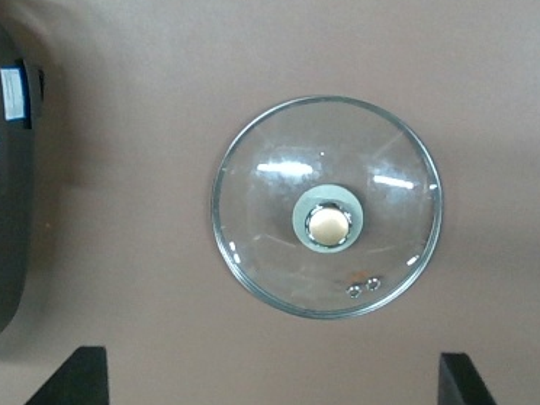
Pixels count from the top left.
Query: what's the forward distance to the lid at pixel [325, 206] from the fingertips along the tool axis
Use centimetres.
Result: 37.9
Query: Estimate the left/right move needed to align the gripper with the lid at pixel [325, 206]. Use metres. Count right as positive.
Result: +0.025
